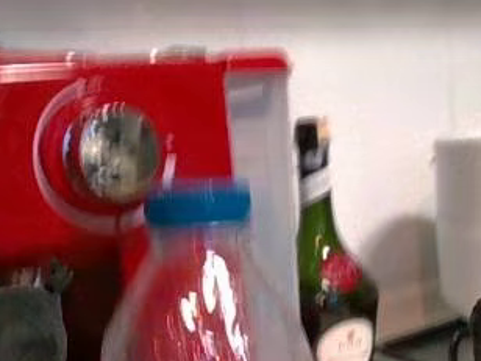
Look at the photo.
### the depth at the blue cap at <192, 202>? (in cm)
Approximately 16.6 cm.

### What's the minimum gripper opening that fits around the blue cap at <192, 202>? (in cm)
Approximately 1.1 cm.

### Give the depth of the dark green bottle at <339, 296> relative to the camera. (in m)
Approximately 0.542 m.

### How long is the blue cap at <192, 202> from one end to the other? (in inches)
Approximately 1.1 in.

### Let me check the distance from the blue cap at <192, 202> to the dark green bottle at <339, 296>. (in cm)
Approximately 39.5 cm.

